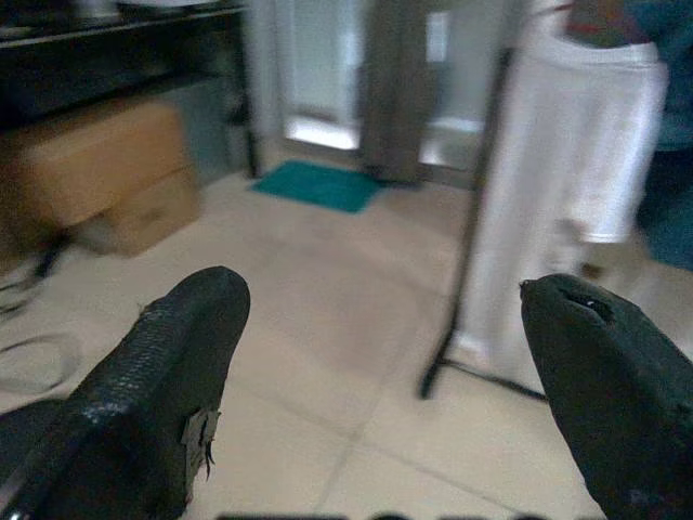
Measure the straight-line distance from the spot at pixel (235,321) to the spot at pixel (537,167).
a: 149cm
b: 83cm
b: 83cm
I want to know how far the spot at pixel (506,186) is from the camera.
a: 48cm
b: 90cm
b: 90cm
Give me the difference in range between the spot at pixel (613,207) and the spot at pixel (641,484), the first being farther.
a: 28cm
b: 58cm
b: 58cm
